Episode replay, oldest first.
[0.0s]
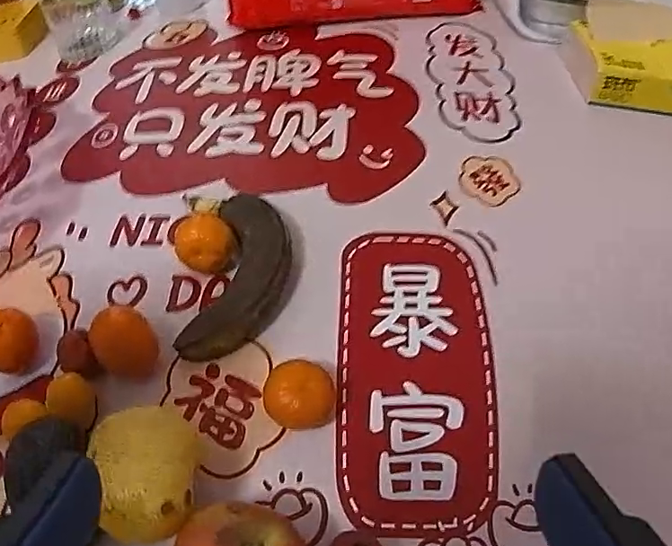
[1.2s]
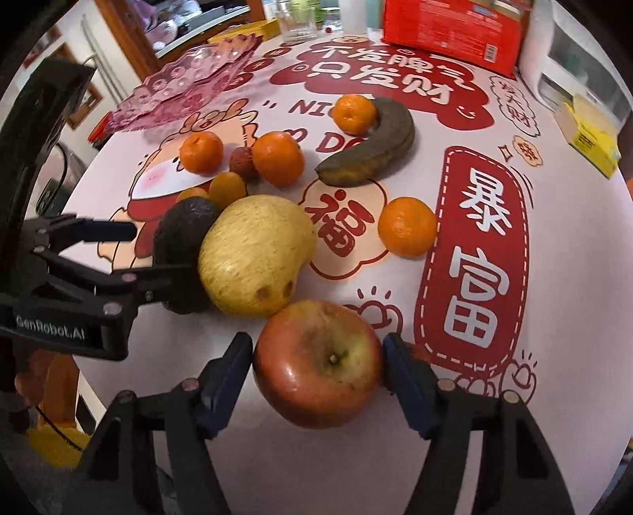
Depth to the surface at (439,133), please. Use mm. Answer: 200 mm
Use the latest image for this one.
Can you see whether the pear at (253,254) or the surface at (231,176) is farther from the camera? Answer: the surface at (231,176)
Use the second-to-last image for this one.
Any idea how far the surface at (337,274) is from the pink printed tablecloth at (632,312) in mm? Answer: 211 mm
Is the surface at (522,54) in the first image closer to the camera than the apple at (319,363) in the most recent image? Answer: no
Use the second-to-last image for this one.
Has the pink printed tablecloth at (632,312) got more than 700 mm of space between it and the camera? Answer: no
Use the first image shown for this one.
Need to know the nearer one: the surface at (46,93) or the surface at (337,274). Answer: the surface at (337,274)
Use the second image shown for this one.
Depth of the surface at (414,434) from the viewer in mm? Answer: 122 mm
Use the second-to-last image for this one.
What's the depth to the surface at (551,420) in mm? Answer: 304 mm
